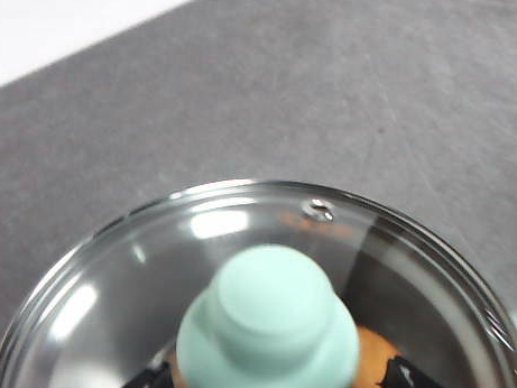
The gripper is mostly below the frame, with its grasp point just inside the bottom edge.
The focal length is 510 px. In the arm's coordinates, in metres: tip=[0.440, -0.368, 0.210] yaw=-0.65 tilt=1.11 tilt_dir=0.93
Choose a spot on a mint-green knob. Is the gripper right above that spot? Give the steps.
Mint-green knob: pixel (267, 339)
Going straight down, the gripper lands at: (283, 375)
Gap right in the picture ≈ -0.004 m
Gap up in the picture ≈ 0.003 m
Picture right, in the arm's axes = (cos(yaw), sin(yaw)) = (cos(-0.65), sin(-0.65)) = (0.796, -0.605)
Picture up, in the arm's axes = (-sin(yaw), cos(yaw)) = (0.605, 0.796)
Move = gap right · picture right + gap up · picture up = -0.004 · (0.796, -0.605) + 0.003 · (0.605, 0.796) = (-0.001, 0.005) m
Target = tip + move = (0.440, -0.368) + (-0.001, 0.005) = (0.439, -0.363) m
Distance to move = √((-0.001)² + 0.005²) = 0.005 m
Lined up (within 0.02 m)? 0.005 < 0.02, so yes
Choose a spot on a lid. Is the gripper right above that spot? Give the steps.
Lid: pixel (105, 311)
Going straight down, the gripper lands at: (283, 375)
Gap right in the picture ≈ -0.064 m
Gap up in the picture ≈ 0.047 m
Picture right, in the arm's axes = (cos(yaw), sin(yaw)) = (cos(-0.65), sin(-0.65)) = (0.796, -0.605)
Picture up, in the arm's axes = (-sin(yaw), cos(yaw)) = (0.605, 0.796)
Move = gap right · picture right + gap up · picture up = -0.064 · (0.796, -0.605) + 0.047 · (0.605, 0.796) = (-0.023, 0.076) m
Target = tip + move = (0.440, -0.368) + (-0.023, 0.076) = (0.417, -0.292) m
Distance to move = √((-0.023)² + 0.076²) = 0.079 m
Lined up (within 0.02 m)? 0.079 ≥ 0.02, so no
